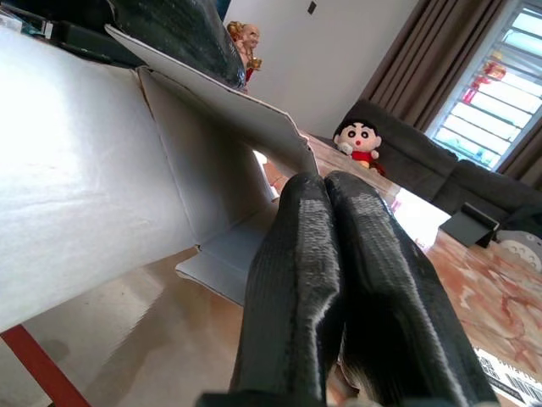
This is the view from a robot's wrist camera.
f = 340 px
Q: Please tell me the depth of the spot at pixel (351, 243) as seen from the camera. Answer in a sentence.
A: The spot at pixel (351, 243) lies at roughly 6.1 cm from the camera.
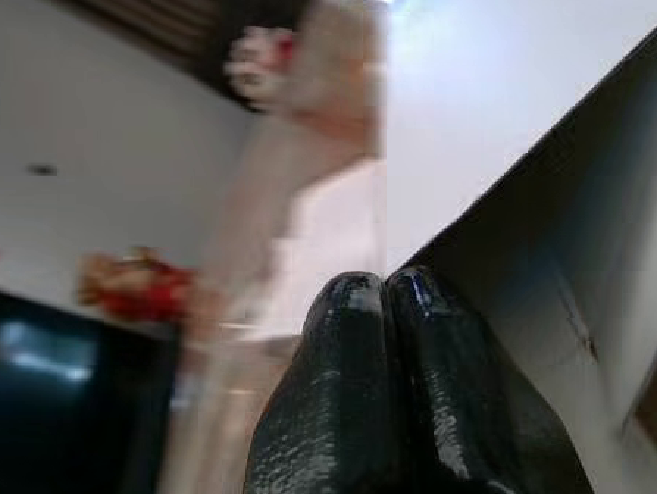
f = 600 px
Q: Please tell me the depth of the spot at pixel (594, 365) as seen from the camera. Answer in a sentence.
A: The spot at pixel (594, 365) lies at roughly 10.1 cm from the camera.
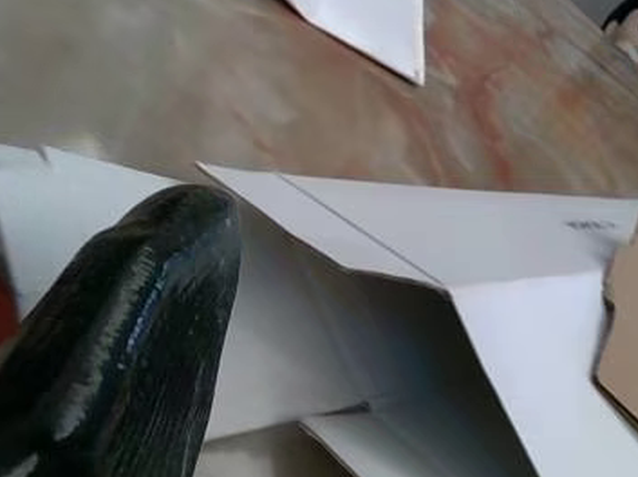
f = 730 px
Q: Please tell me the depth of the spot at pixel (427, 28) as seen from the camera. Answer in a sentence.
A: The spot at pixel (427, 28) lies at roughly 37.6 cm from the camera.
